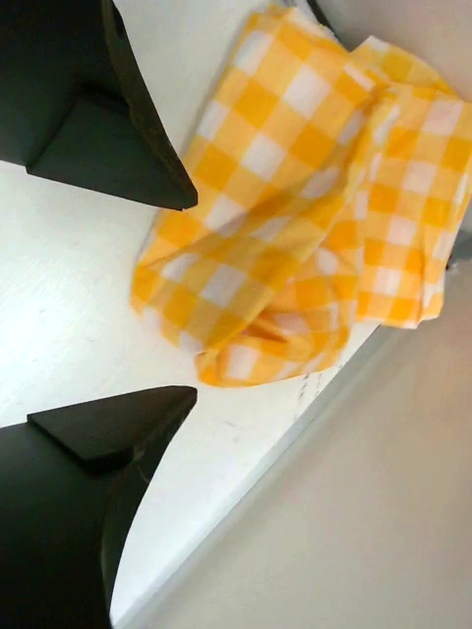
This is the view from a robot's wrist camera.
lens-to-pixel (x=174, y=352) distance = 35.2 centimeters
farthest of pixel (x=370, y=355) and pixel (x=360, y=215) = pixel (x=370, y=355)
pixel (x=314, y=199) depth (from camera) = 25.3 centimeters
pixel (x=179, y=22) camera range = 27.9 centimeters
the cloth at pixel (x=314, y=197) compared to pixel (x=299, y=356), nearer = the cloth at pixel (x=314, y=197)
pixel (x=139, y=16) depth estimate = 27.0 centimeters
